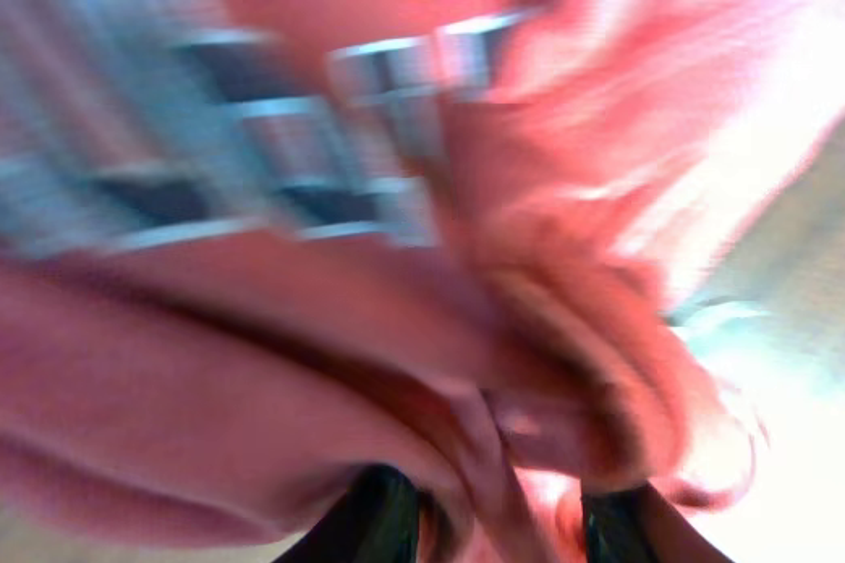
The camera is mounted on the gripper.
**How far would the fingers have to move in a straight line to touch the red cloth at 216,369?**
51 mm.

